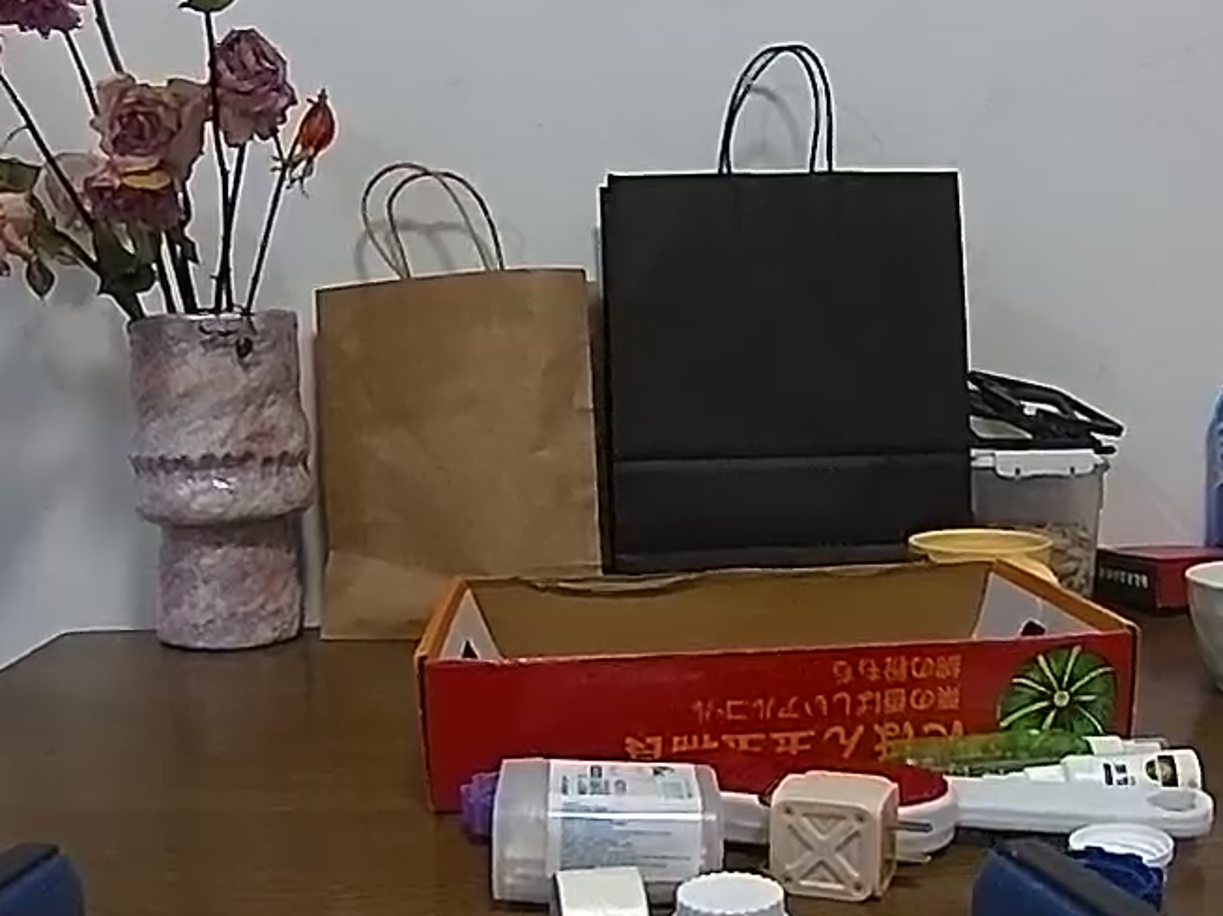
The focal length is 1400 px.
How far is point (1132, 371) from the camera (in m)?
1.064
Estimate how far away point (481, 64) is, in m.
1.053
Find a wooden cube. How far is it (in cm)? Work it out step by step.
Pixel: (834, 836)
Opposite edges: (827, 899), (835, 770)
Apparent size = sqrt((835 - 827)^2 + (899 - 770)^2) = 129 px
True size ≈ 4.9 cm
Depth = focal length * true size / apparent size = 1400 * 4.9 / 129 = 53.2 cm
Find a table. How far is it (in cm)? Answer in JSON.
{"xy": [204, 761], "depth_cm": 71.5}
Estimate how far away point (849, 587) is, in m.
0.828
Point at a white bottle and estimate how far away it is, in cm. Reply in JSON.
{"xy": [606, 827], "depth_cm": 49.1}
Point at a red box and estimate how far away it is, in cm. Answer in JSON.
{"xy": [775, 696], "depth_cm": 60.5}
